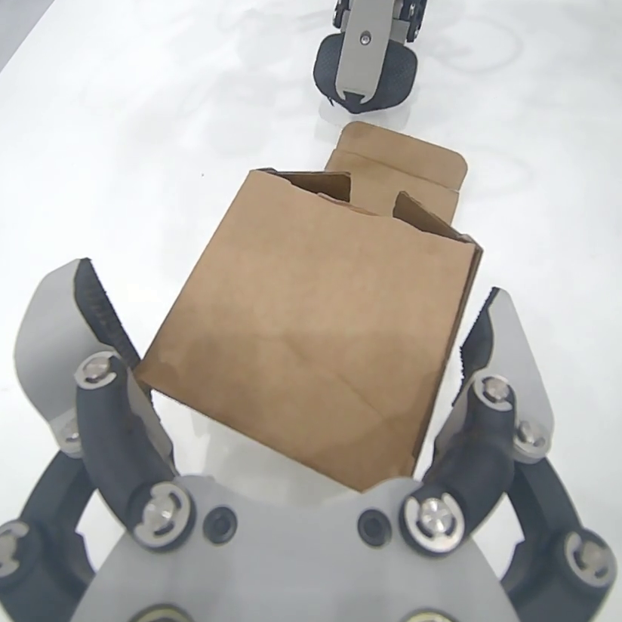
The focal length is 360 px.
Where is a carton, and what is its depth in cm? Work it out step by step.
Position in the image: (321, 319)
Edges: (217, 227), (453, 346)
Span in the image = sqrt((453 - 217)^2 + (346 - 227)^2) = 264 px
Physical span: about 7.9 cm
Distance = focal length * physical span / span in the image = 360 * 7.9 / 264 = 10.8 cm
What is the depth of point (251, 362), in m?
0.098
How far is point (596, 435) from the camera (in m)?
0.158
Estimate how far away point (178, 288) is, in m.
0.197
